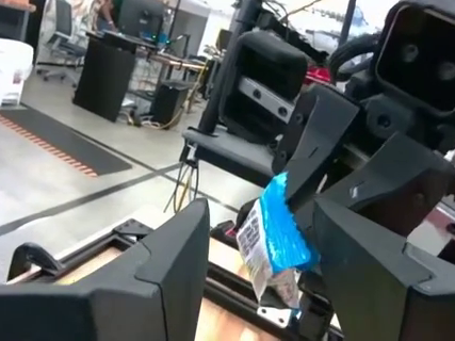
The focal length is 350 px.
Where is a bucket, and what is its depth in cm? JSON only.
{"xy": [6, 53], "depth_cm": 332.1}
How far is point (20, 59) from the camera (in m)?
3.442
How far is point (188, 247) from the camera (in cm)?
7.4
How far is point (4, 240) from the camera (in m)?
1.748
